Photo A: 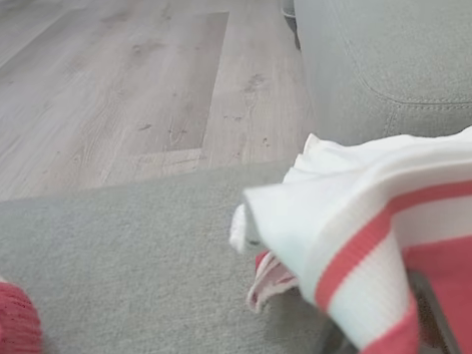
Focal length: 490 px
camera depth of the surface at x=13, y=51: 205.1 centimeters.
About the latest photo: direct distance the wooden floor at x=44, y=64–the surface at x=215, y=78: 63.3 centimeters.
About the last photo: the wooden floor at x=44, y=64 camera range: 186.5 centimeters.
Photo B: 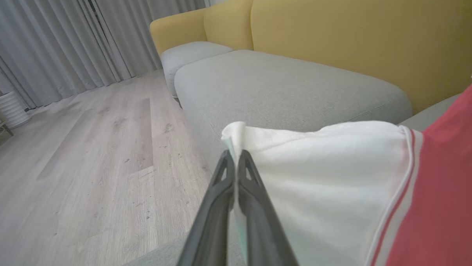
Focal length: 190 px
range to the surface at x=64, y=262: 61.0 centimeters.
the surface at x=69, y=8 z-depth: 237.9 centimeters.
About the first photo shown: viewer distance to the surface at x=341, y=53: 62.3 centimeters.
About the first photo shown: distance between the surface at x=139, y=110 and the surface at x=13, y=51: 85.6 centimeters.
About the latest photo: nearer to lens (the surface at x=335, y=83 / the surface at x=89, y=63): The surface at x=335, y=83.
